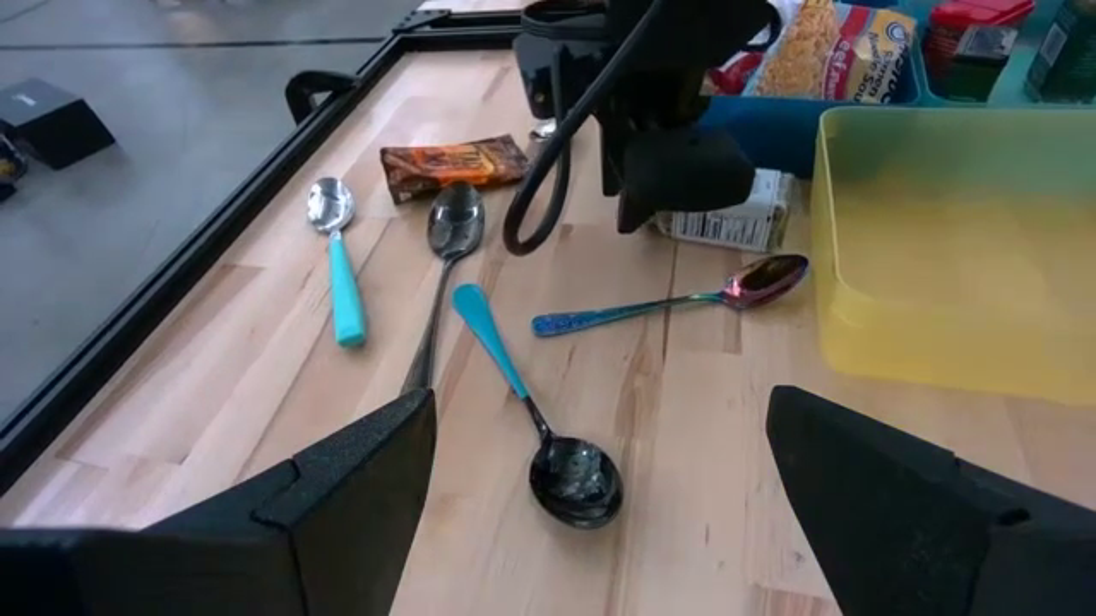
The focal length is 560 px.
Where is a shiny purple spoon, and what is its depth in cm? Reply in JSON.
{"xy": [766, 279], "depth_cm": 34.5}
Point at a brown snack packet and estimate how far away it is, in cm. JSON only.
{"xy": [485, 163], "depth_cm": 47.9}
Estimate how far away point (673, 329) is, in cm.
34.3
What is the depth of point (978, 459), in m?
0.27
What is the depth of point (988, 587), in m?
0.06
